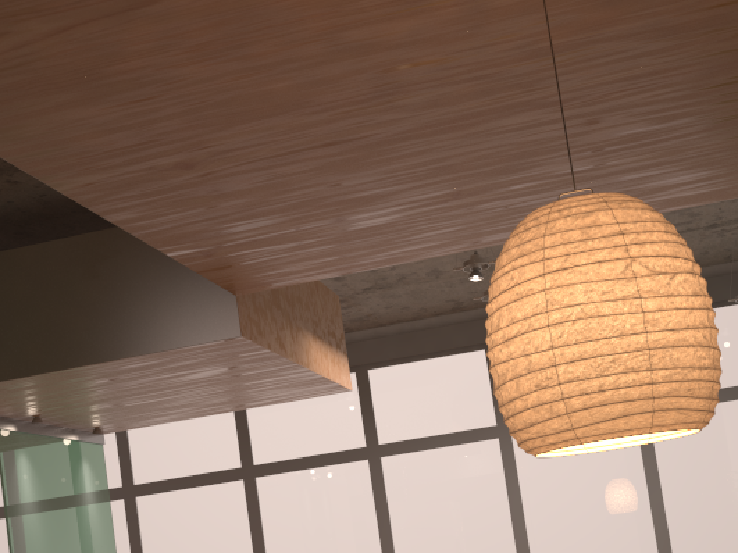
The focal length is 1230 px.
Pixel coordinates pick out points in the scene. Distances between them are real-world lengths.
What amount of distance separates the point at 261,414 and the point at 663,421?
774 centimetres

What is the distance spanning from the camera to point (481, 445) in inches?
364

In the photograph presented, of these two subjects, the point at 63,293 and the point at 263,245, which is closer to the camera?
the point at 263,245

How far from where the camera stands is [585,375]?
6.74 ft

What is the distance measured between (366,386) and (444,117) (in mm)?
6164

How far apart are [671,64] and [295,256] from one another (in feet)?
5.84

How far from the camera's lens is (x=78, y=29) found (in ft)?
8.68

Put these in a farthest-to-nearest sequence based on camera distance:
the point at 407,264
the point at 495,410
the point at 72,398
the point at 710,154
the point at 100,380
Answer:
the point at 495,410
the point at 407,264
the point at 72,398
the point at 100,380
the point at 710,154

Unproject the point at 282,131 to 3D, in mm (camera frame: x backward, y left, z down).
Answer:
(-3398, 233, -386)

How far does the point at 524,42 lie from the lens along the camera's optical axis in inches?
121

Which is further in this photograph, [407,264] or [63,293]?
[407,264]

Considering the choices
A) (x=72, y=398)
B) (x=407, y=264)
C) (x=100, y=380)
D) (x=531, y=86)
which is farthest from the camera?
(x=407, y=264)

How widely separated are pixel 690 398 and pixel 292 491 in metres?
7.63

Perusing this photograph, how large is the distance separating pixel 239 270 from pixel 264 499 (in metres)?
5.06

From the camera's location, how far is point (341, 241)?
4583 millimetres

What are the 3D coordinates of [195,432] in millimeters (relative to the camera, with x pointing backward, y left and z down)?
(-9720, 1391, 1244)

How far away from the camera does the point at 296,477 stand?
9.48 meters

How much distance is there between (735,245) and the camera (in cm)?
859

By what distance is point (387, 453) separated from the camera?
30.7ft

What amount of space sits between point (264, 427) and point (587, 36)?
22.6 ft

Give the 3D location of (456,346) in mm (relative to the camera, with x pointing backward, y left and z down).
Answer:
(-9391, -668, 537)

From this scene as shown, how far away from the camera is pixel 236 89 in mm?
3076

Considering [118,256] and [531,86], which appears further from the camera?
[118,256]
